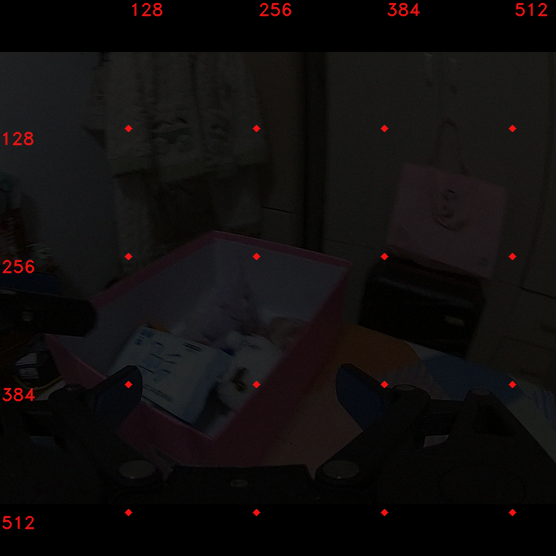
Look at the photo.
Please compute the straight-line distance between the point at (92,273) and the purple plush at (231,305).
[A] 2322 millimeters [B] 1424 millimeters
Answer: [B]
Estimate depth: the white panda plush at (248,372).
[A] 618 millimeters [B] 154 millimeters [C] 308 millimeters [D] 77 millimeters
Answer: [C]
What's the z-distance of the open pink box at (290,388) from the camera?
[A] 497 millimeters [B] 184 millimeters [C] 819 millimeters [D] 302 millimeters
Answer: [D]
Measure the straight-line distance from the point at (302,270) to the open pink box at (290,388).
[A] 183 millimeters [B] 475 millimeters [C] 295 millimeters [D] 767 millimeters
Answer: [A]
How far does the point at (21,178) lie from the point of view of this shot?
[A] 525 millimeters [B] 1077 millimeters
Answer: [B]
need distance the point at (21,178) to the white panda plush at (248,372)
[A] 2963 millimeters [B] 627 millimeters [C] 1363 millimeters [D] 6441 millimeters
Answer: [C]
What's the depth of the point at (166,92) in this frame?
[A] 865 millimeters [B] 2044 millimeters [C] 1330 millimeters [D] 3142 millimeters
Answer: [A]
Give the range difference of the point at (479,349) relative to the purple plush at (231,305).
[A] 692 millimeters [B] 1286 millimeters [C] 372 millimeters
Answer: [A]
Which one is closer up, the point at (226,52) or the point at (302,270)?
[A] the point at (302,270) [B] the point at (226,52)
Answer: [A]
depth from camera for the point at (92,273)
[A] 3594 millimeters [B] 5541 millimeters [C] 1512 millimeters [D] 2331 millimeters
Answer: [C]
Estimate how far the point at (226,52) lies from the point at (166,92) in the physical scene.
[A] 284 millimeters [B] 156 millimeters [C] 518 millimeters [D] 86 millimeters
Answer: [A]
